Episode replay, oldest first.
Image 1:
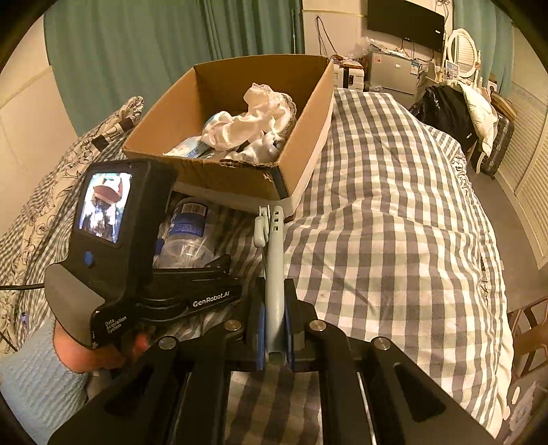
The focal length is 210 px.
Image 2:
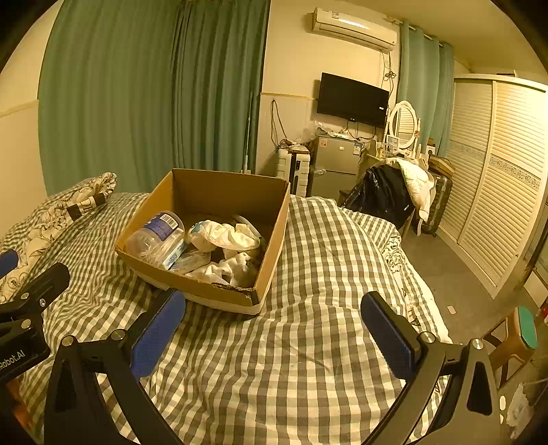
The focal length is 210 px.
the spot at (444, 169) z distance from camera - 1.612 m.
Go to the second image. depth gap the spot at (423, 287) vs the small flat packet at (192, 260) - 0.076 m.
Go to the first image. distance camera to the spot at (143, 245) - 0.098 m.
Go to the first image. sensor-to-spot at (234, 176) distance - 0.159 m.
